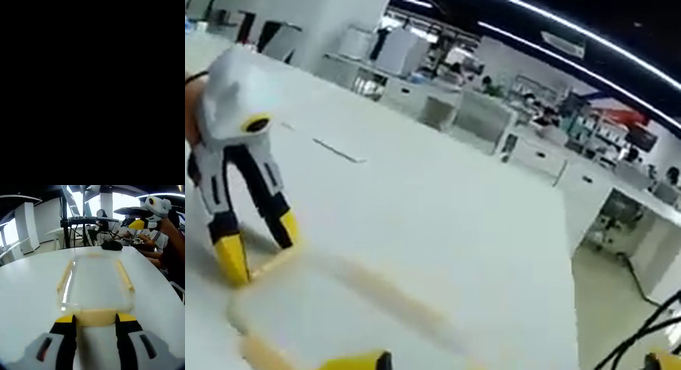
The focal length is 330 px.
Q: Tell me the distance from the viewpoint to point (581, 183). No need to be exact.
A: 7 ft.
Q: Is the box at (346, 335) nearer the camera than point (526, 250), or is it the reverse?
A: Pretty sure it's the box at (346, 335).
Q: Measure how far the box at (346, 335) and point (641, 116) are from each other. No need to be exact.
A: roughly 19 ft
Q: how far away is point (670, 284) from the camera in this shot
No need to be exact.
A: It's 7 ft away.
